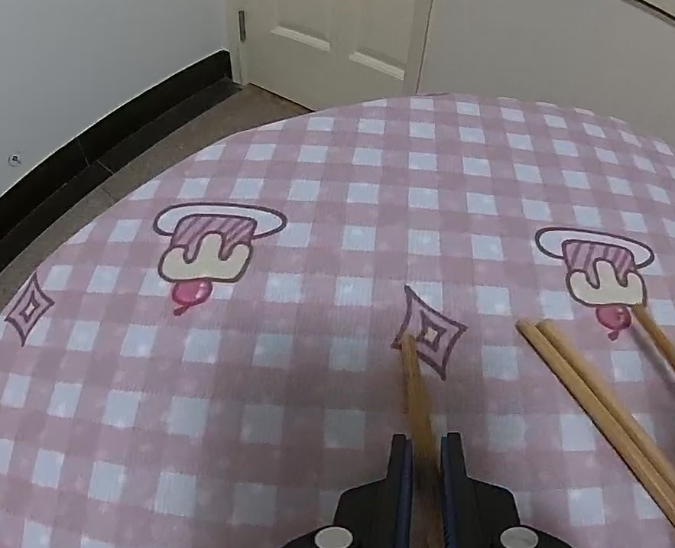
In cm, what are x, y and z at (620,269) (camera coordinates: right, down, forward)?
(11.1, -0.4, 16.3)

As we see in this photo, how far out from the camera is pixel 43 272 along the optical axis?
16.8 cm

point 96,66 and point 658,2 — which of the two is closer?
point 658,2

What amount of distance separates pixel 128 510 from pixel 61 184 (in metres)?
1.425

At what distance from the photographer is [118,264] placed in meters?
0.169

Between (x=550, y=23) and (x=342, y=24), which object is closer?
(x=550, y=23)

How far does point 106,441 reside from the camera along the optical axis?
12.7 cm

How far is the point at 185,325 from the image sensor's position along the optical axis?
15.2 cm

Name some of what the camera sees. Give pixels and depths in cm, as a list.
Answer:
- white counter (614,35): 30.9 cm
- single wooden chopstick (415,385): 13.6 cm
- pink checked tablecloth (285,286): 16.0 cm

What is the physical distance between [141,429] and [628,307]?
17.4 cm

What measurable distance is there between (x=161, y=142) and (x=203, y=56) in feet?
1.098

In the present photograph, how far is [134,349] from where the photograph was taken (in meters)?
0.146

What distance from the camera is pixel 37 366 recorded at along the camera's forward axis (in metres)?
0.143

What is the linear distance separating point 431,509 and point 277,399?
5.4 centimetres

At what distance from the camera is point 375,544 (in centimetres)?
7.3

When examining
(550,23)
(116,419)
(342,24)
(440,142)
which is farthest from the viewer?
(342,24)

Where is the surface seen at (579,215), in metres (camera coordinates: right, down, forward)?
(0.101, -0.027, 0.181)

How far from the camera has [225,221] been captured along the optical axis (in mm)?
179
